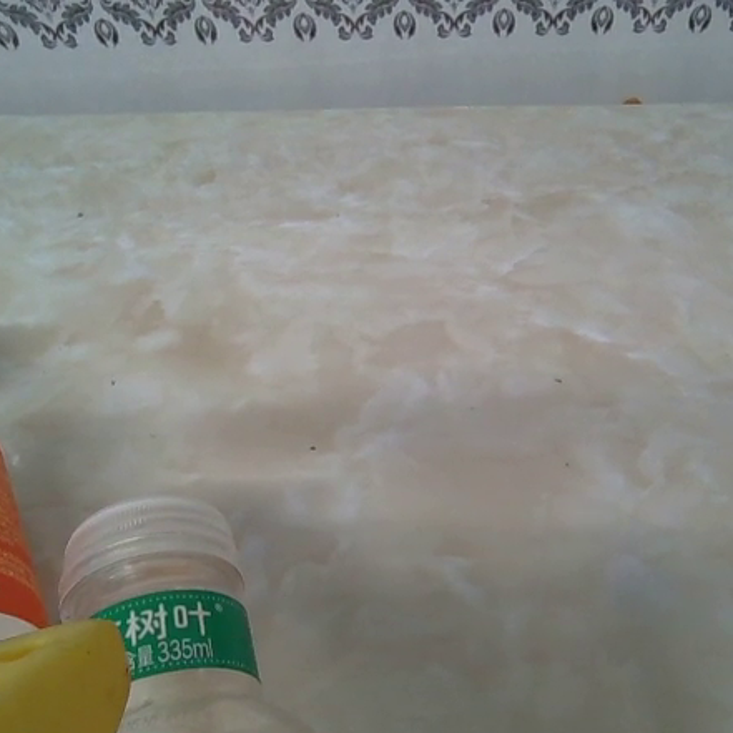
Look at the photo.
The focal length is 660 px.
The white ribbed lid would vanish from the frame earliest under a pan in which direction, left or right?
Answer:
right
If you faced the camera, which of your ears, right or left, would be nearer to the white-cap bottle @ 150,565?
Answer:
right
